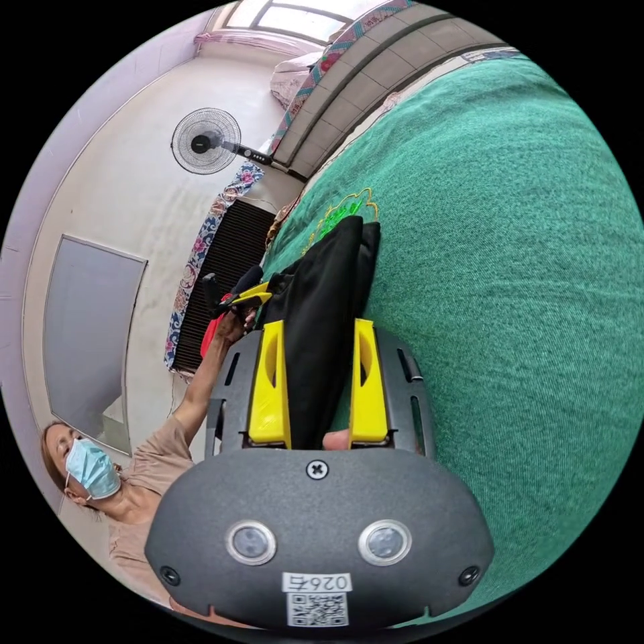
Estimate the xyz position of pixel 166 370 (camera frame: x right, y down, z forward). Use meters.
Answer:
(-1.248, 0.350, 1.160)

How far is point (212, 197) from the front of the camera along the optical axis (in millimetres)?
1145

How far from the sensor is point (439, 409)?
92mm

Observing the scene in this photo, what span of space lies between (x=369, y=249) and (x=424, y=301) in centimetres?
9.1

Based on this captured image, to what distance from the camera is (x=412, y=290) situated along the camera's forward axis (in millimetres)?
136

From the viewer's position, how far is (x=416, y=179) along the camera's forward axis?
0.151 meters

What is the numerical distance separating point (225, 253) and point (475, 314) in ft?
4.751

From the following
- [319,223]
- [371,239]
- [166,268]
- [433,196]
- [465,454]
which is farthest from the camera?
[166,268]

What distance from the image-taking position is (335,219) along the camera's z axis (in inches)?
13.02

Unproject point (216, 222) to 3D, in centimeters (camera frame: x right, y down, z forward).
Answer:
(-77.6, -74.7, 111.4)

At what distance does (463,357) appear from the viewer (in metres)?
0.089

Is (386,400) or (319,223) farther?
(319,223)

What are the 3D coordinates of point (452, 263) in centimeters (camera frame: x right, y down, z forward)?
(8.8, -4.2, 10.7)

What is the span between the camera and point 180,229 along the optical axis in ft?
3.581

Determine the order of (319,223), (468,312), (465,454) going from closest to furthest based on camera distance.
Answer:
1. (465,454)
2. (468,312)
3. (319,223)

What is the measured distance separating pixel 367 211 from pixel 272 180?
5.179 feet

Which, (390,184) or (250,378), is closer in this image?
(250,378)

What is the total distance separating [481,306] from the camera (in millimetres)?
85

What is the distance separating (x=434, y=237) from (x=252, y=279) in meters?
0.847

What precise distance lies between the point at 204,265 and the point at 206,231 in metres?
0.253

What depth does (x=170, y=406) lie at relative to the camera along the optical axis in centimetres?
117.8

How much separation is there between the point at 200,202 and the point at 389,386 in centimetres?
175.5

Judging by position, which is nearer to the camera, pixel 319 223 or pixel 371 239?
pixel 371 239
